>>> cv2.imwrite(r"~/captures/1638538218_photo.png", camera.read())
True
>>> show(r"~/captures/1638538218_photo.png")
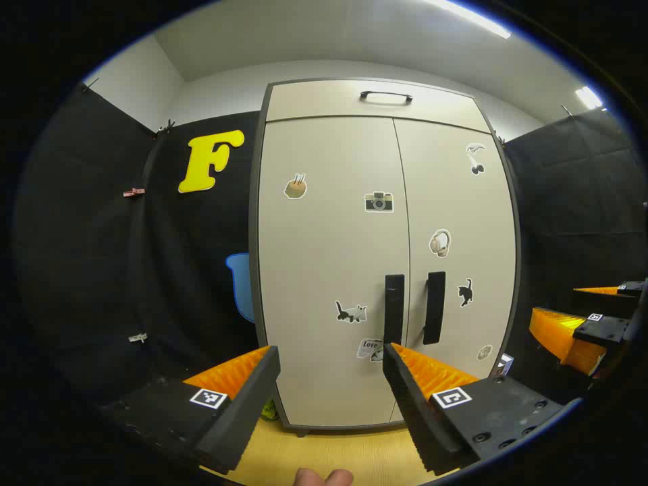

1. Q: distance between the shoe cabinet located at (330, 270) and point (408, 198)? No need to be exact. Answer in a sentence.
Between the shoe cabinet located at (330, 270) and point (408, 198), the distance is 19 cm.
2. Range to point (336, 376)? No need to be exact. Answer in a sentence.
From the look of it, point (336, 376) is 34 cm from the camera.
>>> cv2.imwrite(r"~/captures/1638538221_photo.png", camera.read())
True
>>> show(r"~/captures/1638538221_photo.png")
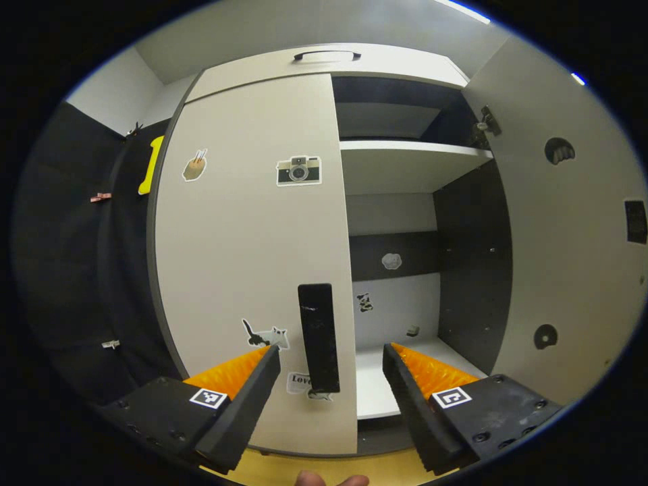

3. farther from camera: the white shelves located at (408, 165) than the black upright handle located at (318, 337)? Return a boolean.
true
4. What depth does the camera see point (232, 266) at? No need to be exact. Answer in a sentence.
The camera is separated from point (232, 266) by 23 cm.
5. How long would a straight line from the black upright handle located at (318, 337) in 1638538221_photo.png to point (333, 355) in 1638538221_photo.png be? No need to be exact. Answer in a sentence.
From the black upright handle located at (318, 337) in 1638538221_photo.png to point (333, 355) in 1638538221_photo.png it is 3 cm.
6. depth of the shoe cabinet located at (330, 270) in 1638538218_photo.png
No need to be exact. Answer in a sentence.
Looking through the camera, the shoe cabinet located at (330, 270) in 1638538218_photo.png is about 35 cm away.
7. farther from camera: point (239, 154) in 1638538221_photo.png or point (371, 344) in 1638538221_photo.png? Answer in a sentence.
Of point (239, 154) in 1638538221_photo.png and point (371, 344) in 1638538221_photo.png, the one sitting further away is point (371, 344) in 1638538221_photo.png.
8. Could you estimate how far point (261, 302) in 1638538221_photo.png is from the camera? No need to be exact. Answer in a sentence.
Point (261, 302) in 1638538221_photo.png is at a depth of 22 cm.
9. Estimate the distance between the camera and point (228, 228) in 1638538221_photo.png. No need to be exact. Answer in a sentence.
The camera is separated from point (228, 228) in 1638538221_photo.png by 23 cm.
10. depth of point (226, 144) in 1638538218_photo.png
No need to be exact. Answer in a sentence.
The z-distance from the camera to point (226, 144) in 1638538218_photo.png is 78 cm.
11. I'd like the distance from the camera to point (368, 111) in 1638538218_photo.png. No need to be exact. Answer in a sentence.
Along the camera's viewing axis, point (368, 111) in 1638538218_photo.png is 36 cm out.
